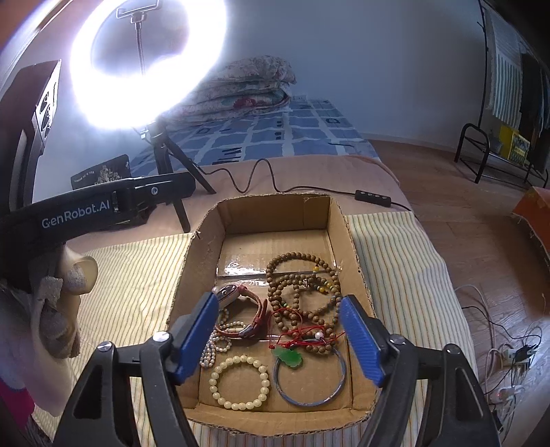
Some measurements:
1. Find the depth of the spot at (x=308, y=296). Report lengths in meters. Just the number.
0.236
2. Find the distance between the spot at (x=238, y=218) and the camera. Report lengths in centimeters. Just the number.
29.8
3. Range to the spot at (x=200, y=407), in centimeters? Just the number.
14.7
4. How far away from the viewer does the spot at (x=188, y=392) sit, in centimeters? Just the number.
14.9
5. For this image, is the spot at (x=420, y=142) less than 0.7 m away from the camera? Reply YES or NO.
NO
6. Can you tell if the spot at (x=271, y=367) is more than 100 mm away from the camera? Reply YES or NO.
YES
